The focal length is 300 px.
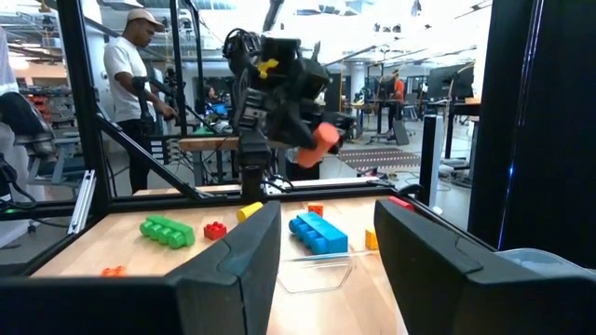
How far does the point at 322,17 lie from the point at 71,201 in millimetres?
4980

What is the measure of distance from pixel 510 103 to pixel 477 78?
90.51 inches

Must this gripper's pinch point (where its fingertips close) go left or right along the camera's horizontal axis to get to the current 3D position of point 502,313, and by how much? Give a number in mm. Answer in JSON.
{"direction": "right", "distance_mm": 22}

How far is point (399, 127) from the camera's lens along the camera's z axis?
4.95m

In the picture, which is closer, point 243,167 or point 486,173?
point 243,167

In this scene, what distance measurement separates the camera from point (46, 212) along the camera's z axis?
30.04 inches

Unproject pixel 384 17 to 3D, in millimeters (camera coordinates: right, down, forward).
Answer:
(1398, -2483, 4929)

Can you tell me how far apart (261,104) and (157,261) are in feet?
1.11

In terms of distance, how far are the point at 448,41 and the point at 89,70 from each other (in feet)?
17.89

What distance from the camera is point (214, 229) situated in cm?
60.7

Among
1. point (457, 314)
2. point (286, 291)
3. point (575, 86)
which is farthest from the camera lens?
point (575, 86)

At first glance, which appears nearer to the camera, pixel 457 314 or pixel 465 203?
pixel 457 314

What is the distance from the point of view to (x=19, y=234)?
2755 millimetres

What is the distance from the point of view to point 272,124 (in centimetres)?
40.4

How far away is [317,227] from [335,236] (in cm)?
4.8

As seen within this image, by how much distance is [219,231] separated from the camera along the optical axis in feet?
2.00

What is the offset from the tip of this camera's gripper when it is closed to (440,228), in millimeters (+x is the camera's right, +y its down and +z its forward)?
(27, -2, -29)

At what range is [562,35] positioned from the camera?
158.3 cm

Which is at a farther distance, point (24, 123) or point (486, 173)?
point (24, 123)

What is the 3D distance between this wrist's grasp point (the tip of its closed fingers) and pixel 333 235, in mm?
417

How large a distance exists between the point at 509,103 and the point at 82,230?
215.2 centimetres

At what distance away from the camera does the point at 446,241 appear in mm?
72

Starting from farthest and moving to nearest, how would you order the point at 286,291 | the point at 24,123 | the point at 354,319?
the point at 24,123, the point at 286,291, the point at 354,319

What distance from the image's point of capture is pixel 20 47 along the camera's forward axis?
4.11 meters

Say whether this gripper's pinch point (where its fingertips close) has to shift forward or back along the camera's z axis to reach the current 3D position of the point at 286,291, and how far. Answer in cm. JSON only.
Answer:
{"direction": "forward", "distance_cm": 30.3}

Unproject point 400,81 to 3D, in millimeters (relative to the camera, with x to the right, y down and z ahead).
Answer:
(1711, -1457, 5052)

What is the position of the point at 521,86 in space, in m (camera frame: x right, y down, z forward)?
(1.317, -0.487, 1.771)
